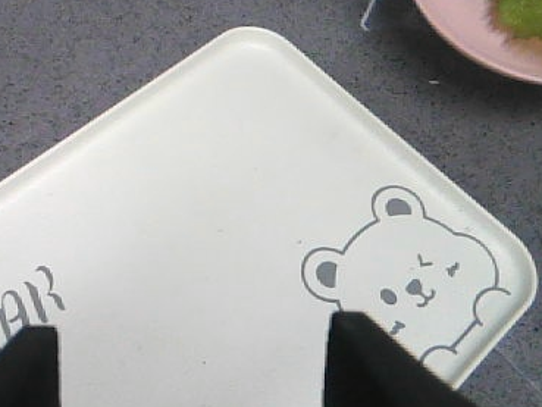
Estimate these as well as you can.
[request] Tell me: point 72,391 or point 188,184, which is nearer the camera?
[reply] point 72,391
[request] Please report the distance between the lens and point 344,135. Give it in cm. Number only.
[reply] 49.2
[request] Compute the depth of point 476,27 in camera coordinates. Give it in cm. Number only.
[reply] 52.2
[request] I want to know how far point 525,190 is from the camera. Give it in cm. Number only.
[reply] 49.7
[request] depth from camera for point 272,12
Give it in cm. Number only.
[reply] 54.4
